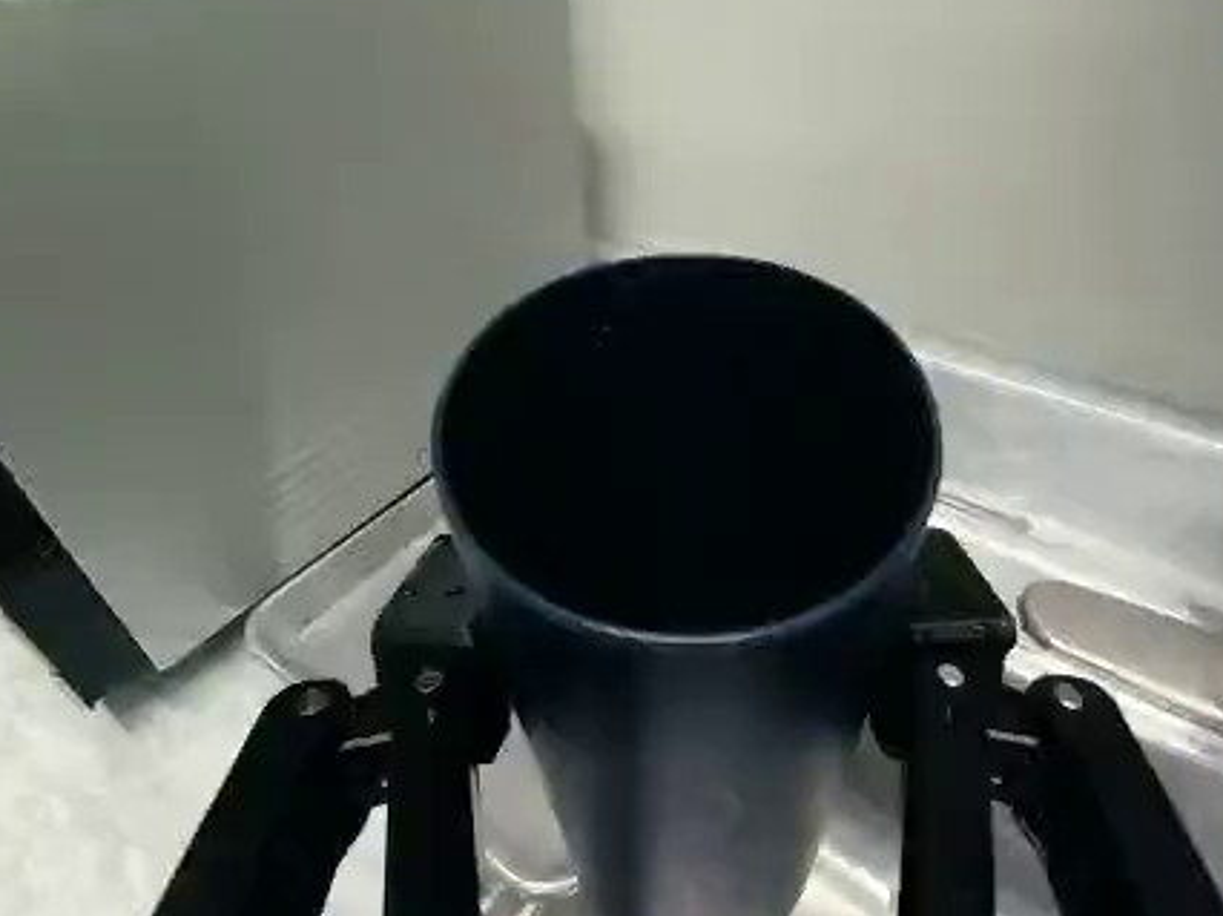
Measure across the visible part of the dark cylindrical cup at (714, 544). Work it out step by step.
Real span ≈ 13.1 cm
Endpoints: (630, 262), (809, 862)
Span in the image = √((809 - 630)² + (862 - 262)²) = 626 px
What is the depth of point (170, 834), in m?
0.300
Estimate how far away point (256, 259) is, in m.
0.309
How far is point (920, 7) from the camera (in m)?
0.381
